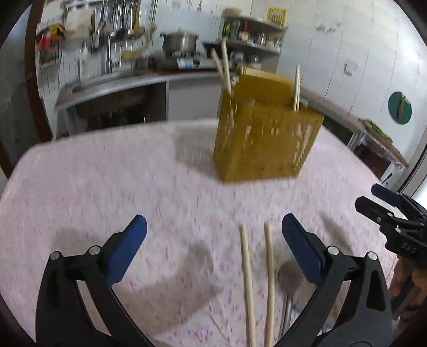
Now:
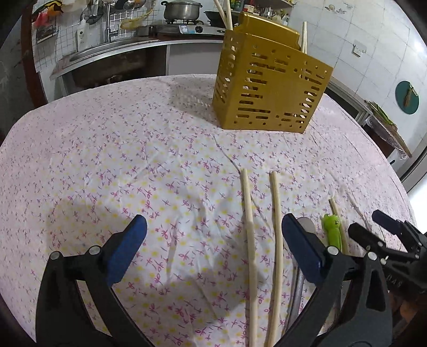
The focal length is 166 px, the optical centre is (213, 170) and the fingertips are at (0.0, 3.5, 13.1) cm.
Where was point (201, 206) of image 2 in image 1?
[209, 255]
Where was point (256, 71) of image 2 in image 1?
[252, 133]
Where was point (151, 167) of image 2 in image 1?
[166, 226]
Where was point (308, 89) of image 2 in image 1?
[300, 140]
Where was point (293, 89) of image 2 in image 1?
[286, 143]
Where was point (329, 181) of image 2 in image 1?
[318, 222]
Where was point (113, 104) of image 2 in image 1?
[122, 156]
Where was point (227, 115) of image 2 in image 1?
[228, 170]
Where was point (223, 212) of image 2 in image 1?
[226, 260]
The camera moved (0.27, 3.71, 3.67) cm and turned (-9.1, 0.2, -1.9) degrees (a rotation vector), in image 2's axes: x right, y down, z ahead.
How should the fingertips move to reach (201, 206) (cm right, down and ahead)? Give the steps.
In image 1: (209, 255)
Lens distortion: too large to triangulate
Depth by eye ≈ 14.3 cm
Right of the camera = (x − centre x) × depth / focal length = (201 − 213) × 14.3 / 166 = -1.0 cm
Down from the camera = (y − centre y) × depth / focal length = (206 − 170) × 14.3 / 166 = 3.1 cm
From the fingertips = (right, down, depth) − fingertips = (-1.0, 3.1, 14.3) − (0.0, 3.5, 13.1) = (-1.0, -0.4, 1.2) cm
Is that point where the fingertips would close? maybe
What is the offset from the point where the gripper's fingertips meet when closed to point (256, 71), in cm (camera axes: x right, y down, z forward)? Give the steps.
In image 1: (252, 133)
Lens distortion: too large to triangulate
Depth by eye ≈ 16.0 cm
Right of the camera ≈ 4.9 cm
Down from the camera ≈ -11.3 cm
From the fingertips = (right, down, depth) − fingertips = (4.9, -11.3, 16.0) − (0.0, 3.5, 13.1) = (4.9, -14.8, 2.9) cm
Is that point where the fingertips would close? no
